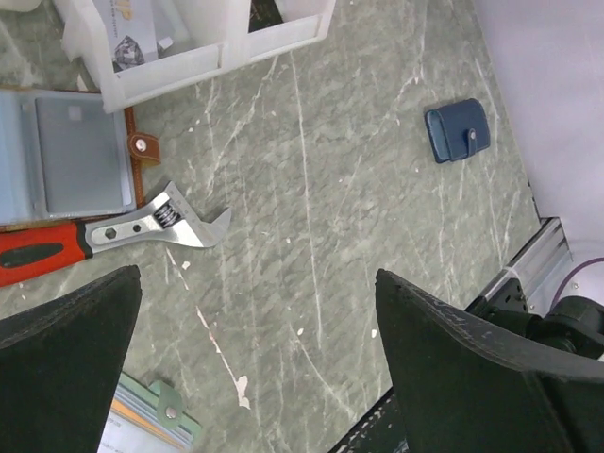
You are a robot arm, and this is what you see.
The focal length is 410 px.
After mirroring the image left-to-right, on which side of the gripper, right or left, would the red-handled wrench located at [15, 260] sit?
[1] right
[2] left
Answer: [1] right
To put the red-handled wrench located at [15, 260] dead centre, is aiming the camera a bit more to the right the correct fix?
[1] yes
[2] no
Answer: [2] no
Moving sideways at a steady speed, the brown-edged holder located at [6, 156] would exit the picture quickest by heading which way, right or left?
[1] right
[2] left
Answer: [2] left
